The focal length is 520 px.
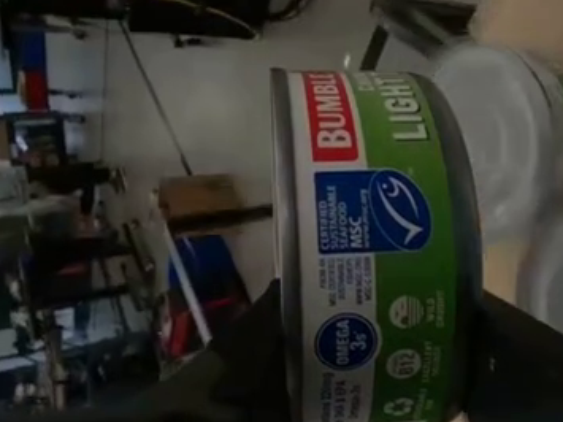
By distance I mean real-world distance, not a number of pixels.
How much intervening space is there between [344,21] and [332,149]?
1775 millimetres

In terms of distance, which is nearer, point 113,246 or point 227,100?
point 227,100

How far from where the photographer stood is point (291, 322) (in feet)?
0.271

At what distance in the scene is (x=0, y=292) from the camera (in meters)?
4.203

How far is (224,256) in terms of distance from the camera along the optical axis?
2863 mm

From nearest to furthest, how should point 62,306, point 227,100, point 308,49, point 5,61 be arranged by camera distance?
point 308,49, point 227,100, point 62,306, point 5,61

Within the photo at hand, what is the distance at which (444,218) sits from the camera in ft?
0.269

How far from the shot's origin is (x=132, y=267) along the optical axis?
460.9 cm

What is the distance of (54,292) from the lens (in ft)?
14.557

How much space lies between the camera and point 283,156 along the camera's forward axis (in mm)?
87

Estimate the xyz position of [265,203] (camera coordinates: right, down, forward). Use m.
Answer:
(-0.067, -0.032, 2.404)

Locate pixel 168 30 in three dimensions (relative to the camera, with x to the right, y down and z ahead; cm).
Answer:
(-44.9, -72.8, 214.6)

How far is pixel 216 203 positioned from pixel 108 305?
2.477 metres

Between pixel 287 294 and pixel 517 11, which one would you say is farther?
pixel 517 11

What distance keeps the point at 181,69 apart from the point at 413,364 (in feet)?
10.701

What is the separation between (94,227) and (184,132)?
2202 millimetres

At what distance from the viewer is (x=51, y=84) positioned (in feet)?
17.211
